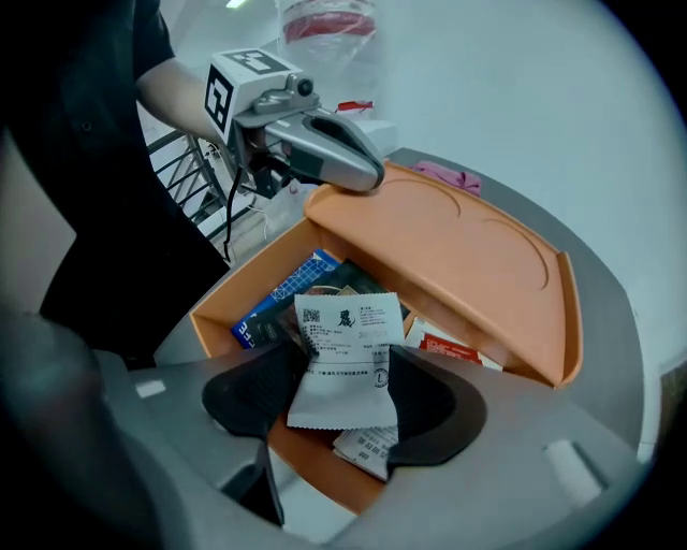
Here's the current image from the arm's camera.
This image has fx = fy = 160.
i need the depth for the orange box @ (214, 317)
11.0 cm
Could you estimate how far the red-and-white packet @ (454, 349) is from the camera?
11.4 cm
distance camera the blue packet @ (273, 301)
14.3 cm
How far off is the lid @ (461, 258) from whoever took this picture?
9.9 cm
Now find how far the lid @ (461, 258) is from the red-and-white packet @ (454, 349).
7.8 cm
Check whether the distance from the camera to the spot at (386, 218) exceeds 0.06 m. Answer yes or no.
Yes
